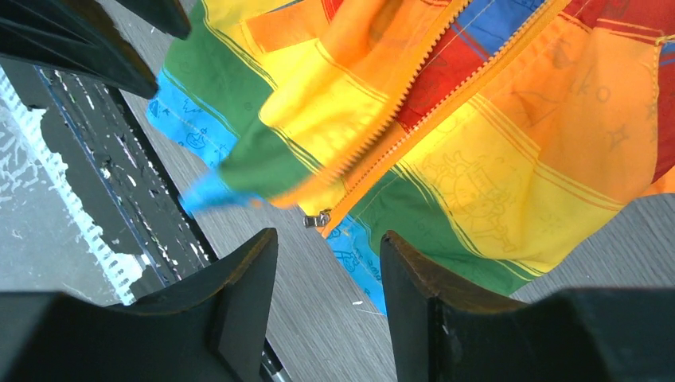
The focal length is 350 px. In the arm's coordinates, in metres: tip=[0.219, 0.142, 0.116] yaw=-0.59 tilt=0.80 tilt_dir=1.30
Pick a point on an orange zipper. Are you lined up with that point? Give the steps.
Orange zipper: pixel (357, 190)
Spot straight below the gripper: (366, 208)
Offset right in the image ≈ -0.006 m
Offset up in the image ≈ 0.011 m
Image right, in the arm's axes = (cos(yaw), sin(yaw)) = (cos(-0.59), sin(-0.59)) = (0.831, -0.556)
Image up, in the arm's axes = (-sin(yaw), cos(yaw)) = (0.556, 0.831)
Move = offset right * image right + offset up * image up = -0.006 * (0.831, -0.556) + 0.011 * (0.556, 0.831) = (0.001, 0.012) m
Target = tip + move = (0.219, 0.142) + (0.001, 0.012) = (0.220, 0.154) m
Length of the move = sqrt(0.001^2 + 0.012^2) = 0.012 m
Lined up (within 0.02 m)? 0.012 < 0.02, so yes
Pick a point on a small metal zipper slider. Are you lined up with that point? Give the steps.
Small metal zipper slider: pixel (315, 222)
Spot straight below the gripper: (366, 208)
Offset right in the image ≈ -0.044 m
Offset up in the image ≈ -0.016 m
Image right, in the arm's axes = (cos(yaw), sin(yaw)) = (cos(-0.59), sin(-0.59)) = (0.831, -0.556)
Image up, in the arm's axes = (-sin(yaw), cos(yaw)) = (0.556, 0.831)
Move = offset right * image right + offset up * image up = -0.044 * (0.831, -0.556) + (-0.016) * (0.556, 0.831) = (-0.045, 0.011) m
Target = tip + move = (0.219, 0.142) + (-0.045, 0.011) = (0.174, 0.153) m
Length of the move = sqrt((-0.045)^2 + 0.011^2) = 0.046 m
Lined up (within 0.02 m)? 0.046 >= 0.02, so no
